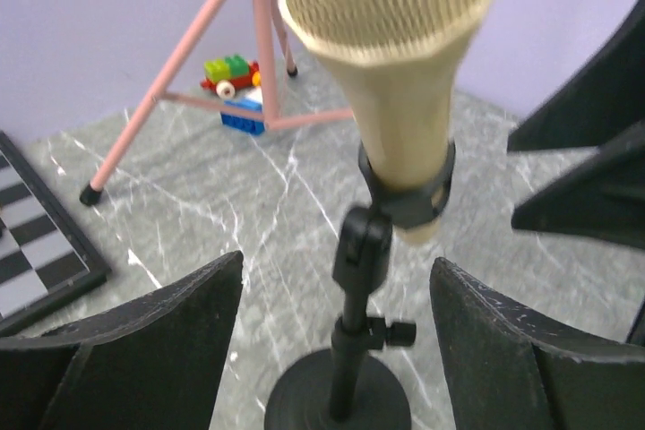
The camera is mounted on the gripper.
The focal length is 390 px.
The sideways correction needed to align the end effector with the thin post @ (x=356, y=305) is 8 millimeters right.
